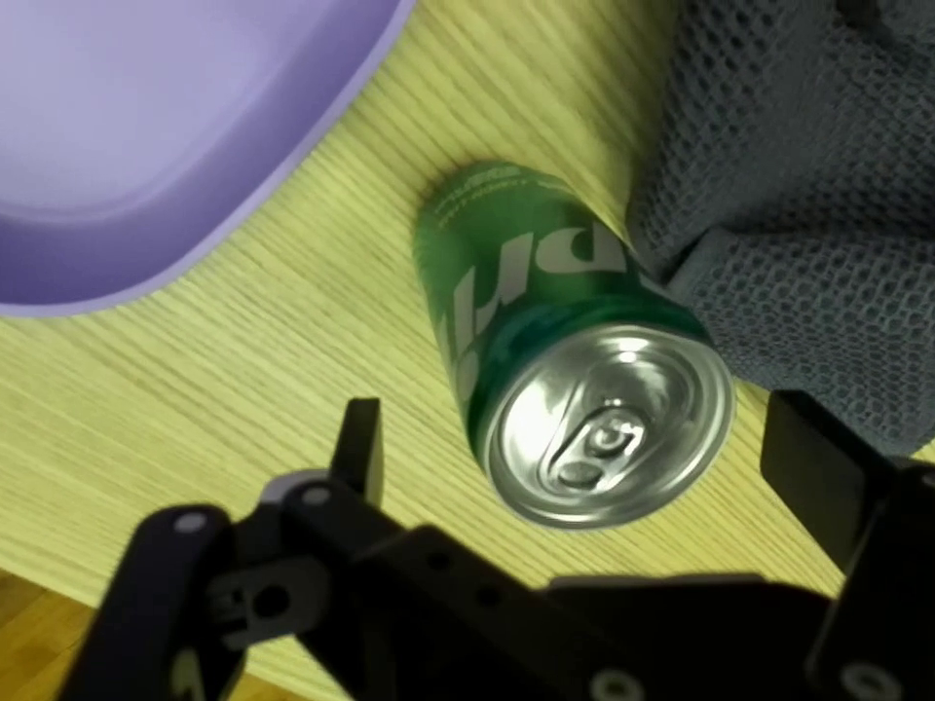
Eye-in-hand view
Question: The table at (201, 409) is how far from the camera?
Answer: 25.5 cm.

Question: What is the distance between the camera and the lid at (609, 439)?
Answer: 15.7 cm.

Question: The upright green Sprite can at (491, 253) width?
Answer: 5.1 cm.

